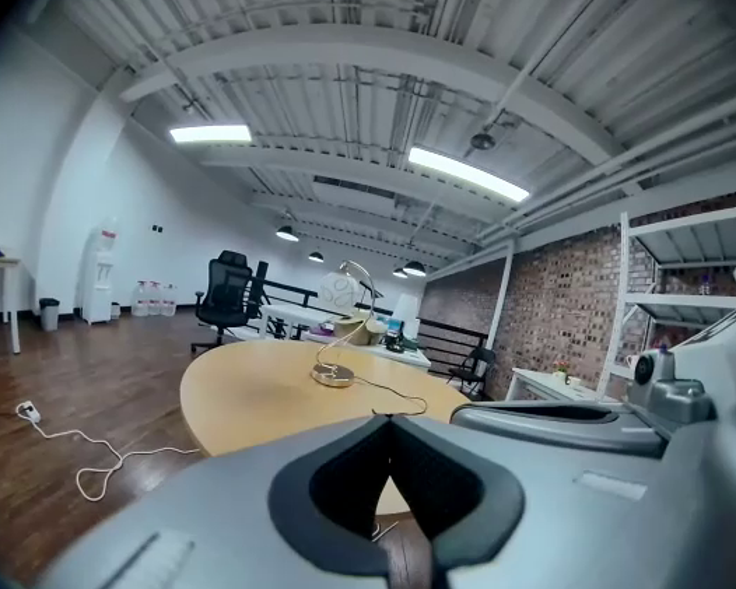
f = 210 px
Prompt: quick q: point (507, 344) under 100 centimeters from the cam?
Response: no

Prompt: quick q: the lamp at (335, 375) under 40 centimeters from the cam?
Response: no

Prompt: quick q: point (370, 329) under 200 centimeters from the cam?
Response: yes

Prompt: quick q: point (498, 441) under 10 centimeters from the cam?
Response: yes

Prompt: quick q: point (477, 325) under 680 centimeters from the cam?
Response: yes

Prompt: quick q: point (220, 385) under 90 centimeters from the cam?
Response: yes

